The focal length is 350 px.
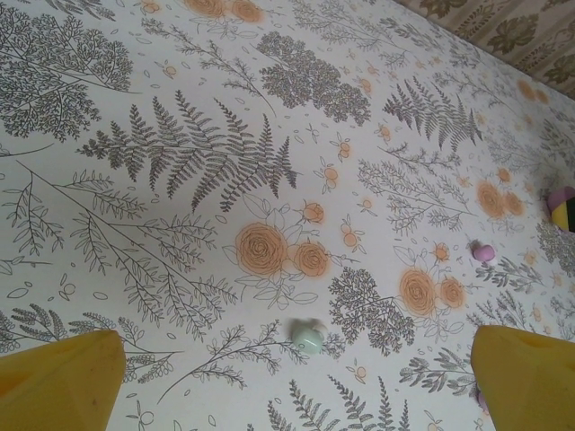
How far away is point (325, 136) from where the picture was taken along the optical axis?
1.068 ft

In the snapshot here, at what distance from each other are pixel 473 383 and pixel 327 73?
0.319 meters

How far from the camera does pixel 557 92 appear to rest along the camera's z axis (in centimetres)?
59.1

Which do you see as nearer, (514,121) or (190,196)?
(190,196)

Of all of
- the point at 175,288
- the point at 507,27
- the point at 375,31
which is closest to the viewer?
the point at 175,288

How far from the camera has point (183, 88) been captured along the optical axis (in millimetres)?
278

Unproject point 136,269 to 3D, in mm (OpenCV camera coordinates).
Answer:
(-96, 33, 217)

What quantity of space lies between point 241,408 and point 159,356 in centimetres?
5.9

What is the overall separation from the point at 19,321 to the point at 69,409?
0.482 feet

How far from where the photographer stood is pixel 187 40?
0.973ft

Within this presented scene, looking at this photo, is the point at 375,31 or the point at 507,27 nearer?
the point at 375,31

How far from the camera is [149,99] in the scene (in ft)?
0.860

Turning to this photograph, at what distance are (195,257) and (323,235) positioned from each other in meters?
0.105

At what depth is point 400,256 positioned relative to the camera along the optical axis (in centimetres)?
31.2

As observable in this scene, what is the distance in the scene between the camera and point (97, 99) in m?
0.245

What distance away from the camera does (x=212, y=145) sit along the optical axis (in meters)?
0.271

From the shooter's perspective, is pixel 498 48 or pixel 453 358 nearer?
pixel 453 358

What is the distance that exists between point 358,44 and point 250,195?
0.808 feet

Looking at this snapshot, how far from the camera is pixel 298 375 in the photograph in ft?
0.775

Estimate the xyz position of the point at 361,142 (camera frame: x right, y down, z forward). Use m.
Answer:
(0.070, -0.072, 0.343)

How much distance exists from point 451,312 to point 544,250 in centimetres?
18.9

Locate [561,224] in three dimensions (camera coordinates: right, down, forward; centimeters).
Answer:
(32.3, 1.1, 41.3)

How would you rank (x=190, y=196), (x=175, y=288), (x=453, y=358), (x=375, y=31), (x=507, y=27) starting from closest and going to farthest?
(x=175, y=288)
(x=190, y=196)
(x=453, y=358)
(x=375, y=31)
(x=507, y=27)
